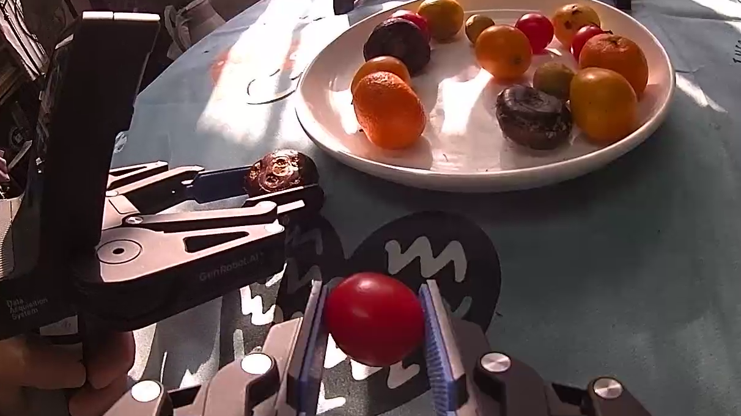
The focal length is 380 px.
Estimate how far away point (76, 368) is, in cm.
10.2
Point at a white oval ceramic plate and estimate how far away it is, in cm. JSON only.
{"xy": [461, 150], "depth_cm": 20.3}
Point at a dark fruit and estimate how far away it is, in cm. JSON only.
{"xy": [397, 37], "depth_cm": 24.9}
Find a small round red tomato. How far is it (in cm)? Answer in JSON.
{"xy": [373, 316], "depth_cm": 10.4}
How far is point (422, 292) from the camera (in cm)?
11.5
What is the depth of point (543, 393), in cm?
6.5
